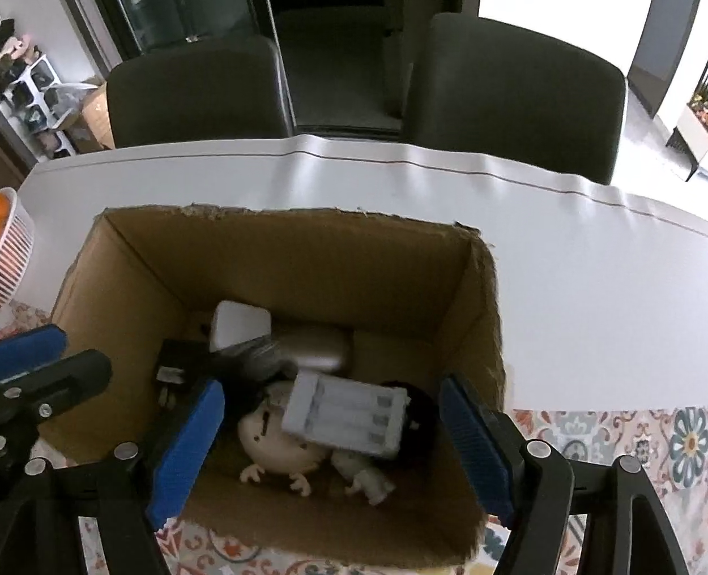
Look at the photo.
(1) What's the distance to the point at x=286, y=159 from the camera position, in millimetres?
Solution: Approximately 406 mm.
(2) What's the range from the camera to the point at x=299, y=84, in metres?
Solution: Approximately 1.699 m.
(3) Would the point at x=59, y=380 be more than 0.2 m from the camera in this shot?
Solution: No.
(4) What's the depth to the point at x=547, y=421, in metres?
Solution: Approximately 0.254 m.
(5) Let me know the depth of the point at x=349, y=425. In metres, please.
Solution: Approximately 0.210 m.
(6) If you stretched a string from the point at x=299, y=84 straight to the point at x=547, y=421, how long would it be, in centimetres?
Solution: Approximately 196.8 cm.
